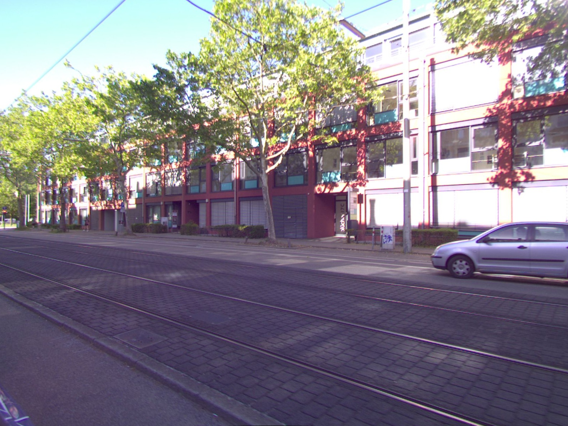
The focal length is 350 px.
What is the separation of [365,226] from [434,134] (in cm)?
631

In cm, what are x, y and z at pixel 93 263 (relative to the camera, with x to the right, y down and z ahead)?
(-602, 156, 1106)

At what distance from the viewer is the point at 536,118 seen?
1650cm

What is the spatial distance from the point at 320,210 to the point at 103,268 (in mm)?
16713

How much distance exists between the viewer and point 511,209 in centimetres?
1693

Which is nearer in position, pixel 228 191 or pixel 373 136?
pixel 373 136

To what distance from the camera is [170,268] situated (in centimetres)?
996

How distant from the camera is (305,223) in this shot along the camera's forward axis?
80.5 ft

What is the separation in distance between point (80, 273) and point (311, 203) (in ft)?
55.4

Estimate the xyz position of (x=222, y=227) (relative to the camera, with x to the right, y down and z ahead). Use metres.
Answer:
(-4.81, 1.10, 27.46)

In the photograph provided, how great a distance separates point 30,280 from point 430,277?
9.56 m

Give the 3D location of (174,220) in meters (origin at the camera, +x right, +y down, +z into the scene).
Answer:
(-10.29, 0.73, 32.92)

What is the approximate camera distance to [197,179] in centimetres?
3464

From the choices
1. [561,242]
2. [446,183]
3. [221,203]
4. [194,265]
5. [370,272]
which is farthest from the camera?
[221,203]

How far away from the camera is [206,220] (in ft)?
103

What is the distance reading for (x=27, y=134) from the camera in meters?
39.0

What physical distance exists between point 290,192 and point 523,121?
13.9 meters

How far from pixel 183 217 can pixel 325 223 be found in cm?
1519

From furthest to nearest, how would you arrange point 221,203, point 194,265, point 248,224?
point 221,203, point 248,224, point 194,265

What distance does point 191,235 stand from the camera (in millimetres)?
30230

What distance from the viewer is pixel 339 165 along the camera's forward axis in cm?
2675

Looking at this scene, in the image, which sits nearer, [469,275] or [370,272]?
[469,275]

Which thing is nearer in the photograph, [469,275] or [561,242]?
[561,242]
